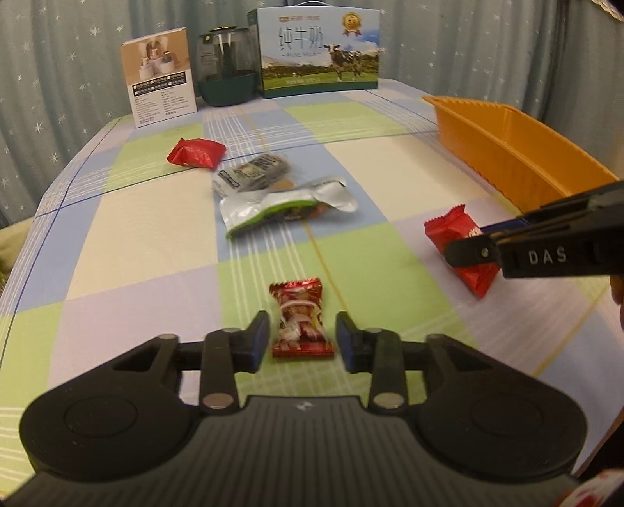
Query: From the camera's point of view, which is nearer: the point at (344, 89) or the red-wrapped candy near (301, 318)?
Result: The red-wrapped candy near (301, 318)
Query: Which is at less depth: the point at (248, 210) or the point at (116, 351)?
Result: The point at (116, 351)
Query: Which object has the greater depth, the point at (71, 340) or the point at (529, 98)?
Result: The point at (529, 98)
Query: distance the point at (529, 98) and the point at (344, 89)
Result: About 110 cm
